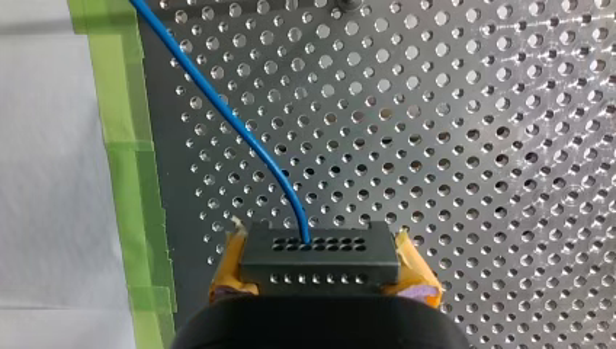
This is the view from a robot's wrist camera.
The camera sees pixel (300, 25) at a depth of 30.6 centimetres.
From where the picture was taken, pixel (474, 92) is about 30.5 centimetres away.
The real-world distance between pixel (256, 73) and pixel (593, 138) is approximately 24.2 centimetres.
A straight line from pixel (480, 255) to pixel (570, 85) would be 13.6 centimetres long.
